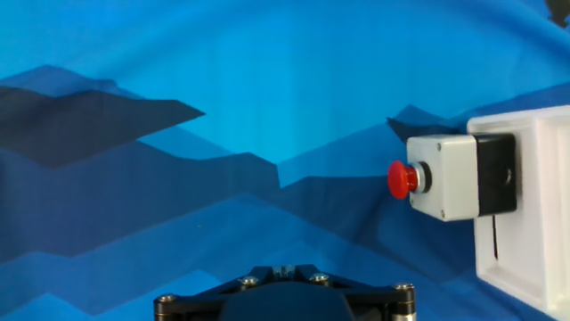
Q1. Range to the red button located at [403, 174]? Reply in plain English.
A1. From the lens, the red button located at [403, 174] is about 36.6 cm away.

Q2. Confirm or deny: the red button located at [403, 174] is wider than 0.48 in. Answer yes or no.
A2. Yes

